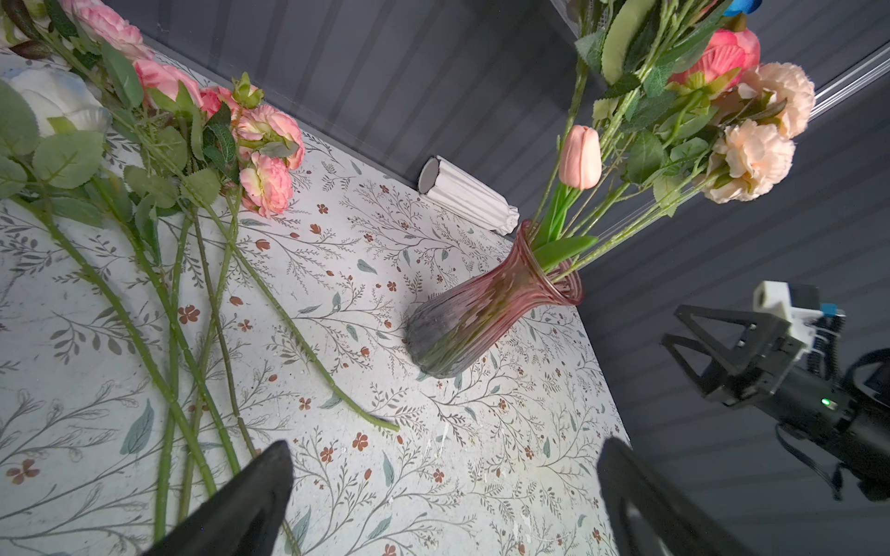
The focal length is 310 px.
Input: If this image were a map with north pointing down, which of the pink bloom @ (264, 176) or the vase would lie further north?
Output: The vase
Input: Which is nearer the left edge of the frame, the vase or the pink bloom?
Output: The pink bloom
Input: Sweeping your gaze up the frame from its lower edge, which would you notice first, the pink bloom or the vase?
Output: The vase
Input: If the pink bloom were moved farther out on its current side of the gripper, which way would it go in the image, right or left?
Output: Left
